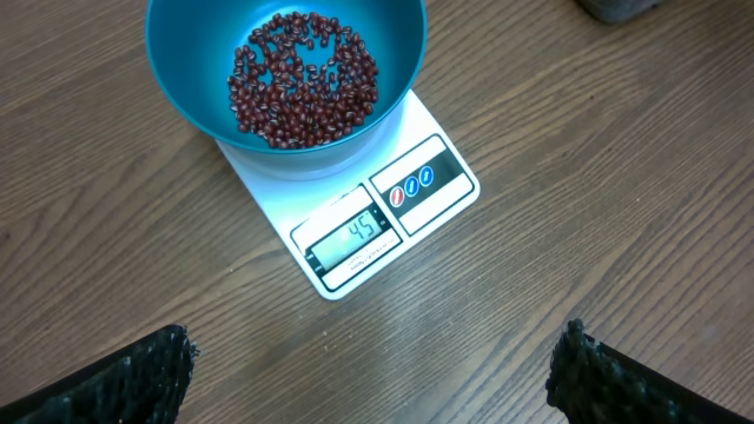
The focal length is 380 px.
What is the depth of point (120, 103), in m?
0.322
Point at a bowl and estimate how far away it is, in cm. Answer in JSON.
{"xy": [197, 28], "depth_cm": 26.1}
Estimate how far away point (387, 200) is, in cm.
29.8
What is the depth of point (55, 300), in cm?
28.8
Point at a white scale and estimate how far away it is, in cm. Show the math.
Pixel: (355, 210)
Opposite edges: (272, 225), (431, 117)
Span in the image = √((431 - 272)² + (225 - 117)²) = 192 px
Real span ≈ 15.1 cm
Distance = focal length · real span / span in the image = 380 · 15.1 / 192 = 29.9 cm
